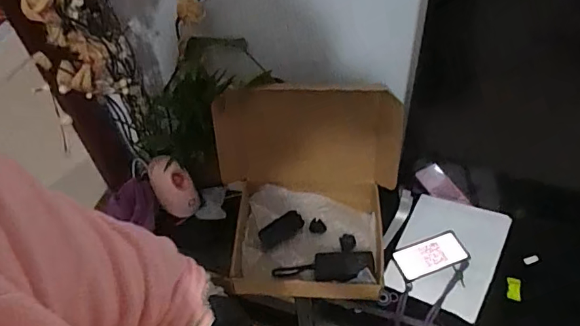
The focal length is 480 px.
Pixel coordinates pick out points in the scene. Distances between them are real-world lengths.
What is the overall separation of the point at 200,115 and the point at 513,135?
76.8 cm

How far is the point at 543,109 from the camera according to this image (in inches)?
45.40

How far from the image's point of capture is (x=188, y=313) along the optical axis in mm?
354

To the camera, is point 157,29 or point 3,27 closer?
point 157,29

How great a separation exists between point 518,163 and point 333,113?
535 millimetres

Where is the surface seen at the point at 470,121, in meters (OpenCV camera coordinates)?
(0.456, -0.105, 1.209)

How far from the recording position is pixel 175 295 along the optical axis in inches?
14.11

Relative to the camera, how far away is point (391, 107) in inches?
39.31

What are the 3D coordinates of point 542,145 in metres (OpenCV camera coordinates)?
(0.623, -0.043, 1.181)

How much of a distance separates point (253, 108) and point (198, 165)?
0.786 ft

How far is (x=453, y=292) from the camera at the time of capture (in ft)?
3.37

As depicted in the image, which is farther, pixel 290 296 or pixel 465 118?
pixel 465 118

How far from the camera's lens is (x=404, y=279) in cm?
105.2

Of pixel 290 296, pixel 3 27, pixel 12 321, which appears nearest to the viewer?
pixel 12 321

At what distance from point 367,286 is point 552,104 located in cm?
63.1

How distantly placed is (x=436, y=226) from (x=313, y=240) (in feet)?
0.95

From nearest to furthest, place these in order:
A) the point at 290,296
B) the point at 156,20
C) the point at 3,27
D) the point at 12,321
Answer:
the point at 12,321
the point at 290,296
the point at 156,20
the point at 3,27

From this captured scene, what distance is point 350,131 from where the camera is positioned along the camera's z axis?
1.06 meters

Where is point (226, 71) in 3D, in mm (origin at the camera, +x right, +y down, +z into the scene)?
(-152, -222, 1155)

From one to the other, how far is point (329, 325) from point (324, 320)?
0.89 inches

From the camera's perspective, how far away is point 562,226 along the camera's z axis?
1.12 metres

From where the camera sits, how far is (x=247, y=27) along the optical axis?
106.9cm

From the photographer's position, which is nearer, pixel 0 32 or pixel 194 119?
pixel 194 119
